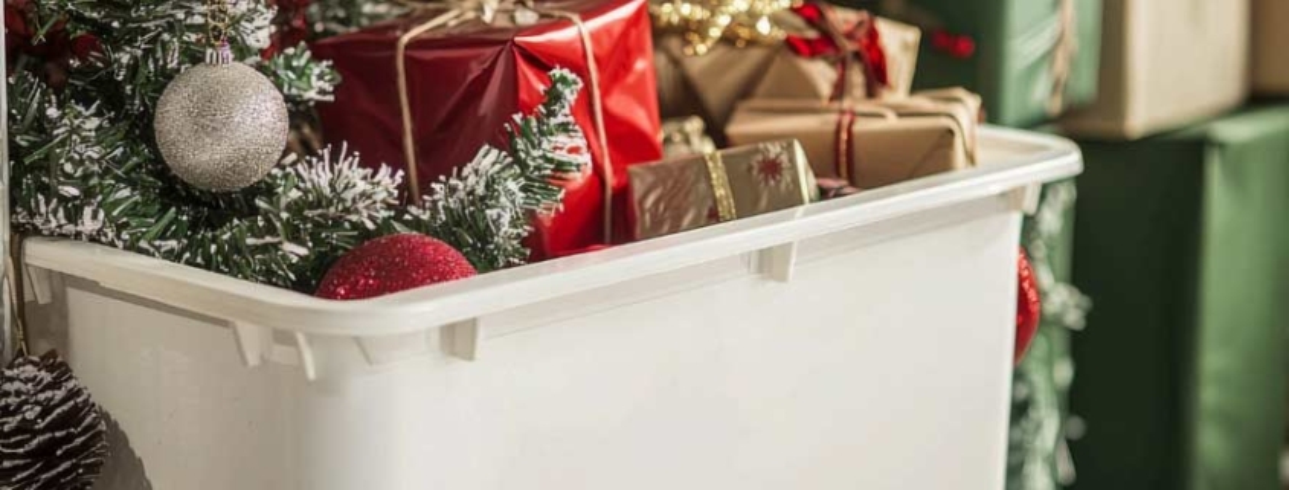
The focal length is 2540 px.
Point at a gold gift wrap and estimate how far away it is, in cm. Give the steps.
Location: (870, 133)
Opposite edges: (726, 130), (973, 139)
Apparent size = √((973 − 726)² + (139 − 130)²) = 247 px
Actual size ≈ 15.9 cm
Depth = focal length × actual size / apparent size = 2540 × 15.9 / 247 = 163.5 cm
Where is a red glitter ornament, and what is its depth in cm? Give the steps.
Location: (394, 267)
Opposite edges: (322, 280), (464, 255)
Apparent size = √((464 − 322)² + (280 − 255)²) = 144 px
Actual size ≈ 7.2 cm
Depth = focal length × actual size / apparent size = 2540 × 7.2 / 144 = 127.0 cm
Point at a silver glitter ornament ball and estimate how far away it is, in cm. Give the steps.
Location: (221, 125)
Opposite edges: (154, 127), (289, 125)
Apparent size = √((289 − 154)² + (127 − 125)²) = 135 px
Actual size ≈ 6.9 cm
Depth = focal length × actual size / apparent size = 2540 × 6.9 / 135 = 129.8 cm
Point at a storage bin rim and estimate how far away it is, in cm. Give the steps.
Location: (551, 272)
Opposite edges: (32, 264), (1077, 173)
Apparent size = √((1077 − 32)² + (264 − 173)²) = 1049 px
Actual size ≈ 52.0 cm
Depth = focal length × actual size / apparent size = 2540 × 52.0 / 1049 = 125.9 cm
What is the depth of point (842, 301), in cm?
147.2
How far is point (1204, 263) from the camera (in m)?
2.17
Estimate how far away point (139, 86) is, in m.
1.34
